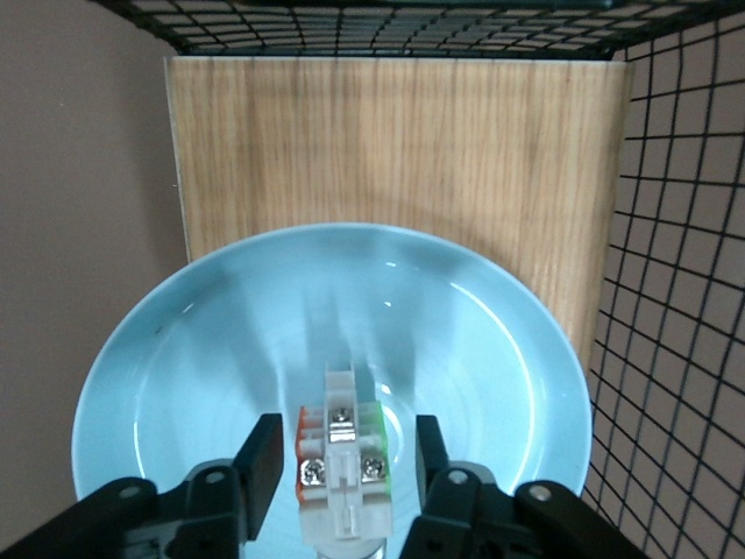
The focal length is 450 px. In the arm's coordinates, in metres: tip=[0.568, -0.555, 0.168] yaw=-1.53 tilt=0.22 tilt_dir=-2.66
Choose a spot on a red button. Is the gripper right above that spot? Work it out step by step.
Red button: pixel (302, 445)
Spot straight below the gripper: (347, 455)
Gap right in the image ≈ -0.015 m
Gap up in the image ≈ 0.013 m
Image right, in the arm's axes = (cos(yaw), sin(yaw)) = (cos(-1.53), sin(-1.53)) = (0.041, -0.999)
Image up, in the arm's axes = (-sin(yaw), cos(yaw)) = (0.999, 0.041)
Move = gap right · image right + gap up · image up = -0.015 · (0.041, -0.999) + 0.013 · (0.999, 0.041) = (0.012, 0.016) m
New position = tip + move = (0.568, -0.555) + (0.012, 0.016) = (0.580, -0.539) m
Length of the move = √(0.012² + 0.016²) = 0.02000 m
Lined up (within 0.02 m)? 0.02000 ≥ 0.02, so no
